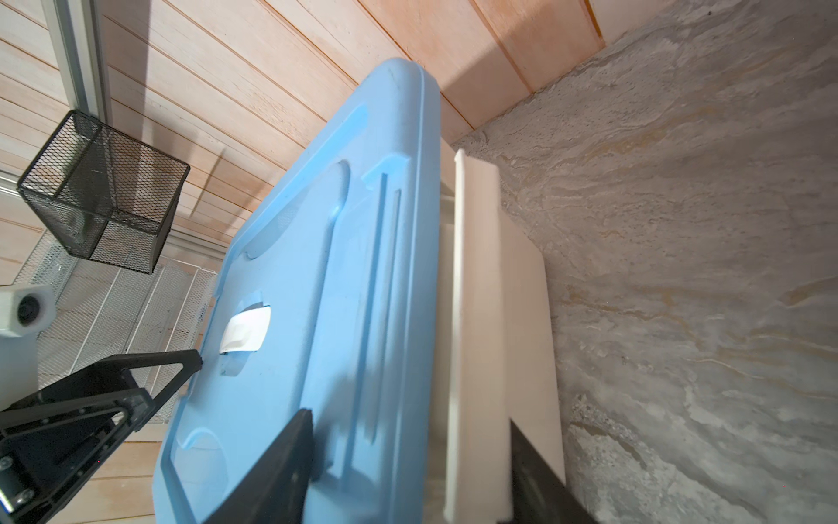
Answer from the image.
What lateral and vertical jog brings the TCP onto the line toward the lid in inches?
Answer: Left: 1.2 inches and up: 1.0 inches
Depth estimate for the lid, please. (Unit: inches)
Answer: Around 5.3 inches
